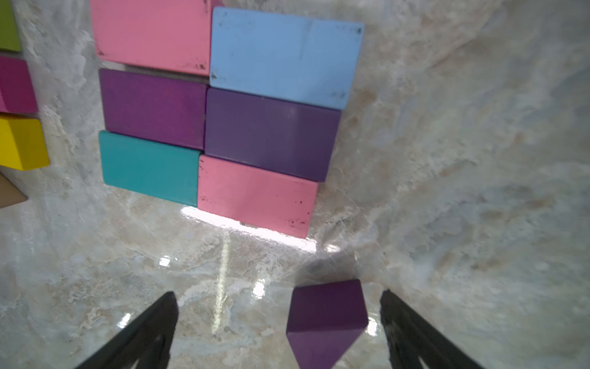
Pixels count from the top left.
<question>0.9 inches forward along the gripper axis — would that still leave it short of the matt pink block @ (154, 33)?</question>
<answer>yes</answer>
<question>Tell me if the tool tip is pointed at the teal block @ (146, 167) with no more than 2 inches of miss.</question>
<answer>no</answer>
<question>What distance lies between the purple block @ (154, 108) and the tips of the gripper, in inches? Number only.</question>
<answer>4.3</answer>
<question>Is the matt pink block @ (154, 33) leftward or rightward of the gripper?</question>
<answer>left</answer>
<question>What's the forward offset of the teal block @ (146, 167) from the fingertips along the tool axis, in inches? Number only.</question>
<answer>1.7</answer>
